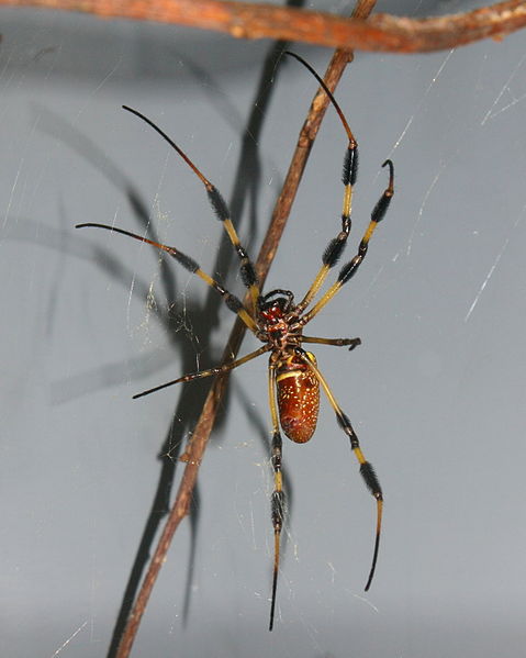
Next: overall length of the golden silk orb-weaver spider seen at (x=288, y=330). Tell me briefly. 4.5 in end to end.
